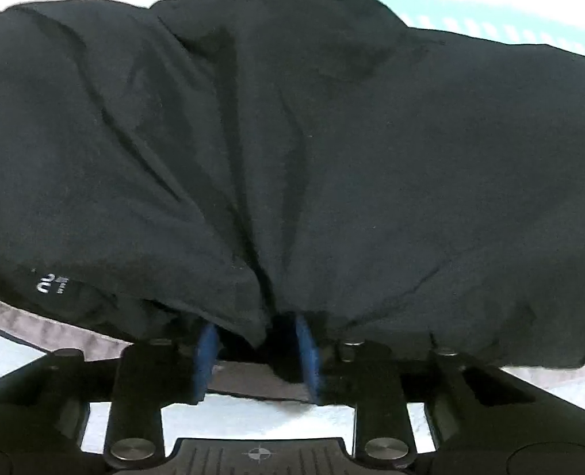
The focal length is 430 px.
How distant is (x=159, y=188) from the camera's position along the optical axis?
0.508ft

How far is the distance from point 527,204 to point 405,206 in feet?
0.17

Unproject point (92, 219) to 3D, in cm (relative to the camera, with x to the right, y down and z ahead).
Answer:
(-7.3, -0.7, 14.7)

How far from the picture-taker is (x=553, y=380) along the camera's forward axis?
152 mm

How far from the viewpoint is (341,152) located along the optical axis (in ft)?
0.53

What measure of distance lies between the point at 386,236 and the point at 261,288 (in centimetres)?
4.8

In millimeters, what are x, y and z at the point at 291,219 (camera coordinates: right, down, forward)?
(0, -6, 154)

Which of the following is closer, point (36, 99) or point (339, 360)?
point (339, 360)

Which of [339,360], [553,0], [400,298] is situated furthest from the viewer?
[553,0]

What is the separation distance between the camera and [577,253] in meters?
0.15

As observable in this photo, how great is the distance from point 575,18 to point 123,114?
1.266 feet

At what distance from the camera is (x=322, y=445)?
65mm

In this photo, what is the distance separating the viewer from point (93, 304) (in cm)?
14.8

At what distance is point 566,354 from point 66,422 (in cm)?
17.2

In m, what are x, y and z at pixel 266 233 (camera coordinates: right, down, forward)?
(-0.009, -0.001, 0.152)

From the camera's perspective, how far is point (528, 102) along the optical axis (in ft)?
0.58

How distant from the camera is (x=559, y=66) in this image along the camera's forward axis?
19.6cm

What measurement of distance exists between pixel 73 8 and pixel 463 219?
0.20 m

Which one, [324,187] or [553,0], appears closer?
[324,187]

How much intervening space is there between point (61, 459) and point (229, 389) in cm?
8.9

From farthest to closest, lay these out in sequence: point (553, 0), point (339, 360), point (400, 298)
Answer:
1. point (553, 0)
2. point (400, 298)
3. point (339, 360)

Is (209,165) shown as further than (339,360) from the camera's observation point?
Yes

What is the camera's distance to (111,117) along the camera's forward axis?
0.514ft
